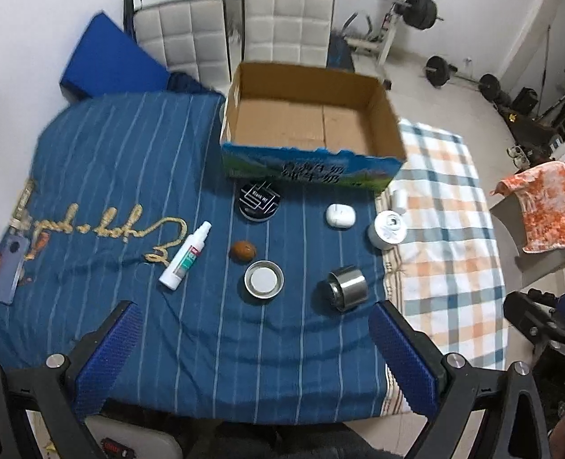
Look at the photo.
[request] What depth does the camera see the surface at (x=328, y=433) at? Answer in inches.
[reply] around 17.3 inches
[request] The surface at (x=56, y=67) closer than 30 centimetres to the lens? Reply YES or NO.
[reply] NO
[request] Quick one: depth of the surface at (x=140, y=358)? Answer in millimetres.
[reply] around 365 millimetres
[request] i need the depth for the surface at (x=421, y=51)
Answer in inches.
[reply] around 75.2 inches
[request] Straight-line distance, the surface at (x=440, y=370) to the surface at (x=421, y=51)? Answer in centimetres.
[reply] around 278.6 centimetres
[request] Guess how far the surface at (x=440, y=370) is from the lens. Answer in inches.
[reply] around 2.6 inches
